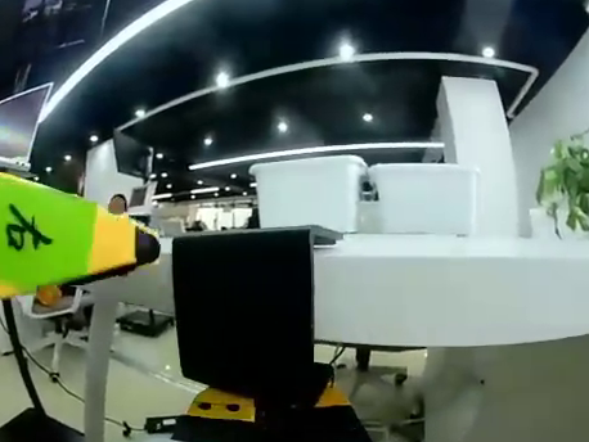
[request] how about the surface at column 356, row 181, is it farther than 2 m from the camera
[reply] nope
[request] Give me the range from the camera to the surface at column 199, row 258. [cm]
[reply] approx. 7.8 cm
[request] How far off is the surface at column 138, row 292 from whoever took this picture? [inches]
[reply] approx. 3.8 in
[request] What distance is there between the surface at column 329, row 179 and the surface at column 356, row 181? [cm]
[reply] approx. 9.9 cm
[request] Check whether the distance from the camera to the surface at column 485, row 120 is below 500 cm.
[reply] yep
